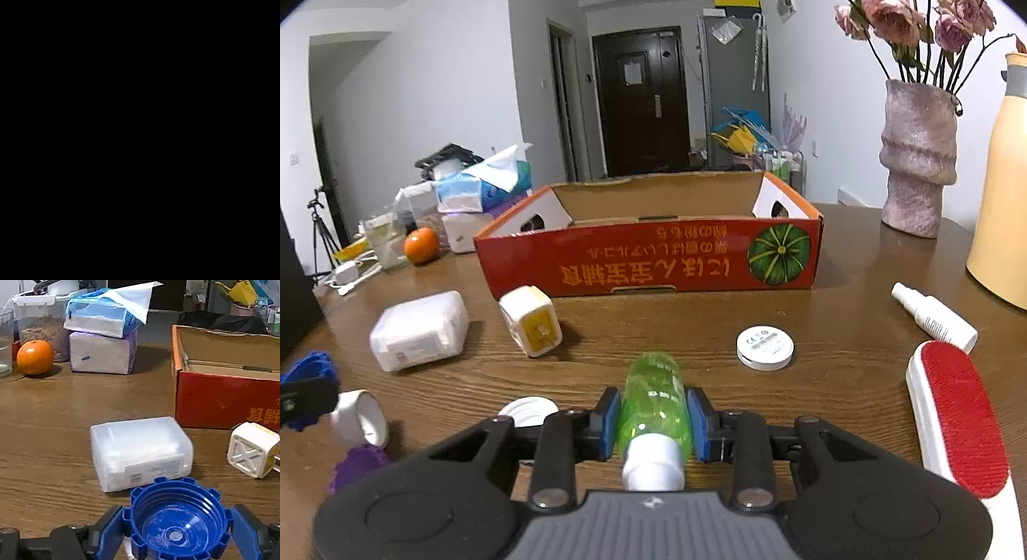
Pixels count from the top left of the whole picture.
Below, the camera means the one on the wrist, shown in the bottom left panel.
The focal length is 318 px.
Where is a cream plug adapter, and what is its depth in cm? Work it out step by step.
Location: (254, 450)
Edges: (247, 474), (268, 429)
Size in the image = sqrt((268 - 247)**2 + (474 - 429)**2) = 50 px
Actual size ~ 4.9 cm
Depth = focal length * actual size / size in the image = 318 * 4.9 / 50 = 31.2 cm
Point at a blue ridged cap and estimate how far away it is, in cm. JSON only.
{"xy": [177, 526], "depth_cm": 15.3}
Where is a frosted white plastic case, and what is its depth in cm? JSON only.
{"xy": [141, 452], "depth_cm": 26.8}
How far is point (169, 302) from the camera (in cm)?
448.9
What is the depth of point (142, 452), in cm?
26.8
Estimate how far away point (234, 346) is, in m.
0.550
